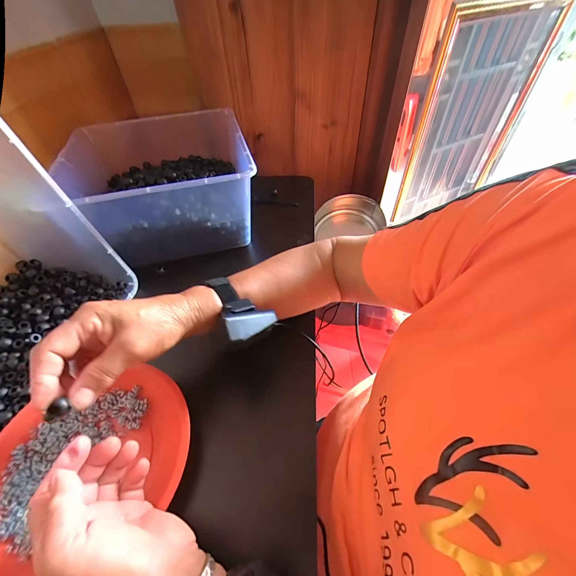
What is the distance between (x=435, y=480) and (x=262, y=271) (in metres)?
0.24

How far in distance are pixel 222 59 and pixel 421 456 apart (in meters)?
0.71

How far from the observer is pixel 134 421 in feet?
1.02

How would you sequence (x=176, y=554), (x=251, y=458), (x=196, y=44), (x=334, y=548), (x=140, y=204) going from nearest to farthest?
(x=176, y=554)
(x=334, y=548)
(x=251, y=458)
(x=140, y=204)
(x=196, y=44)

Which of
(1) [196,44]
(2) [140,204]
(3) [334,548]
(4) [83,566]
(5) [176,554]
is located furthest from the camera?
(1) [196,44]

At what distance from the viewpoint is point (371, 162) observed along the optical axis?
1007mm

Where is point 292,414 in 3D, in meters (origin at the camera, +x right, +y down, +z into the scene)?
(0.006, 0.171, 0.381)

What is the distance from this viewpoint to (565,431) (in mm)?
153

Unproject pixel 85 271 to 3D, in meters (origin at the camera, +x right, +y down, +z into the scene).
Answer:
(-0.310, -0.026, 0.433)

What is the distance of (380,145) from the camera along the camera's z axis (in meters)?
0.92

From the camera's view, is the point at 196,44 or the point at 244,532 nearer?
the point at 244,532

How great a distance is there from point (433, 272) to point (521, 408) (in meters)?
0.11

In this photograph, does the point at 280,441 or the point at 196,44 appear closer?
the point at 280,441

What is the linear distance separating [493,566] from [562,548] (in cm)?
3.6

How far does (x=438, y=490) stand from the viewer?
0.594ft

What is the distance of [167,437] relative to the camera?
0.968ft

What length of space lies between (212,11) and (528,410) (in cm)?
70.9

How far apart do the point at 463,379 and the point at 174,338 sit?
0.797 feet

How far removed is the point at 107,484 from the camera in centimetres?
23.8

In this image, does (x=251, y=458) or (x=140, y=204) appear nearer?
(x=251, y=458)

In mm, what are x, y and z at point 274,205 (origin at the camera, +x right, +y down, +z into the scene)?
(-30, -177, 608)

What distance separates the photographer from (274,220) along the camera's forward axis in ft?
1.97

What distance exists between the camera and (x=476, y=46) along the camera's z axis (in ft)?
1.82
